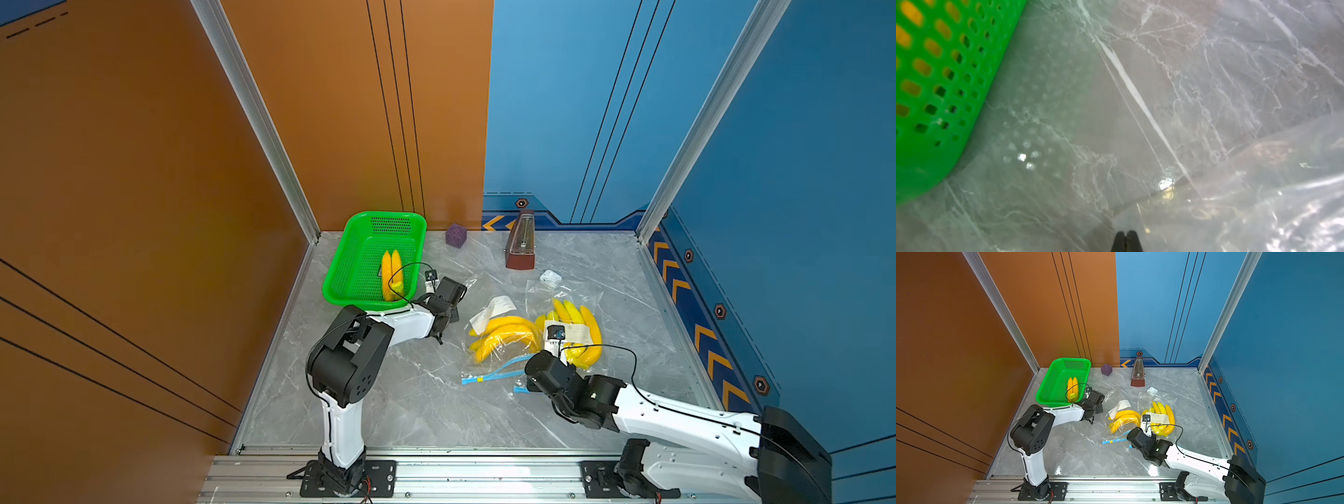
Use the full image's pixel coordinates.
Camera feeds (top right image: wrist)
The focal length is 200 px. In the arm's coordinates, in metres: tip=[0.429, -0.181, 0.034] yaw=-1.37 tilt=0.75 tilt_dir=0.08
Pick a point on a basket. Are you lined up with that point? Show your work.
Basket: pixel (909, 155)
Going straight down, the gripper lands at: (1124, 233)
Gap right in the image ≈ -0.089 m
Gap up in the image ≈ 0.035 m
Image right, in the arm's axes = (cos(yaw), sin(yaw)) = (cos(-1.37), sin(-1.37)) = (0.199, -0.980)
Image up, in the arm's axes = (-sin(yaw), cos(yaw)) = (0.980, 0.199)
Move = gap right × image right + gap up × image up = -0.089 × (0.199, -0.980) + 0.035 × (0.980, 0.199) = (0.017, 0.094) m
Target = tip + move = (0.429, -0.181) + (0.017, 0.094) = (0.446, -0.087) m
Distance to move = √(0.017² + 0.094²) = 0.096 m
Lined up (within 0.02 m)? 0.096 ≥ 0.02, so no
